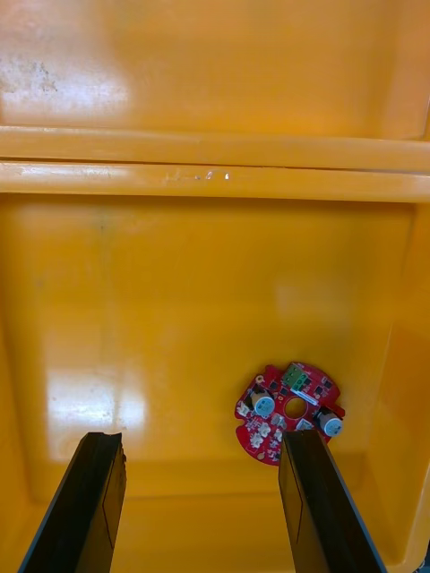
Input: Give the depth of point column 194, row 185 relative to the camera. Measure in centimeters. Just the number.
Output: 17.8
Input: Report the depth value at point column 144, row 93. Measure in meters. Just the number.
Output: 0.219
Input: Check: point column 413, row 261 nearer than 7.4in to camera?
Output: no
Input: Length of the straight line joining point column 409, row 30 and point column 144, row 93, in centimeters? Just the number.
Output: 17.2
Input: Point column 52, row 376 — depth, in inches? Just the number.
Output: 10.7
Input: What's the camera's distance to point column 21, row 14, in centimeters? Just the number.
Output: 20.2
